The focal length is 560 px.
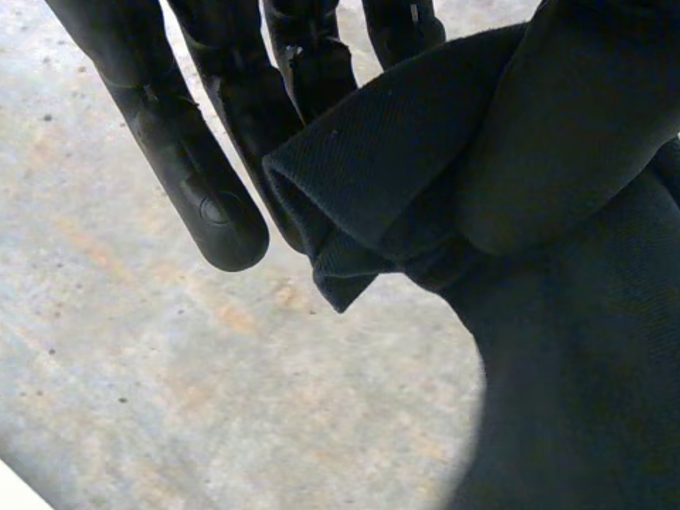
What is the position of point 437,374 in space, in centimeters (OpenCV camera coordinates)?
(10.2, 12.5, 57.6)

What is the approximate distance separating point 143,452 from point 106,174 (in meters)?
0.300

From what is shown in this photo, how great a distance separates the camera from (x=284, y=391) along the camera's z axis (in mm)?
586

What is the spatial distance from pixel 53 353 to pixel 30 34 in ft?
1.182

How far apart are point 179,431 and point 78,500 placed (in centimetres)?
12.4

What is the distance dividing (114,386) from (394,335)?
300 mm

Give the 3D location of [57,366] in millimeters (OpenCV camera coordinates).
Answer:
(-298, 118, 607)

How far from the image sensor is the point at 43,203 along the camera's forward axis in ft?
2.064

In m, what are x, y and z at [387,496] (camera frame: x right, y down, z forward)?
(0.049, 0.248, 0.565)

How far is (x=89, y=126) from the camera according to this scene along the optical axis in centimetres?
63.5

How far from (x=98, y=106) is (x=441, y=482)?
551 millimetres

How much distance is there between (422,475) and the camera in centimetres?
56.5

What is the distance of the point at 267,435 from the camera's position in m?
0.582

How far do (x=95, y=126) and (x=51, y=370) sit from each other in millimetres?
268

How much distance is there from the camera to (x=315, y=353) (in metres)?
0.588

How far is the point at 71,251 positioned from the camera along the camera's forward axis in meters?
0.621

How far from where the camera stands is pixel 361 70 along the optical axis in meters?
0.622

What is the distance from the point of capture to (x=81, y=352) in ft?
1.992
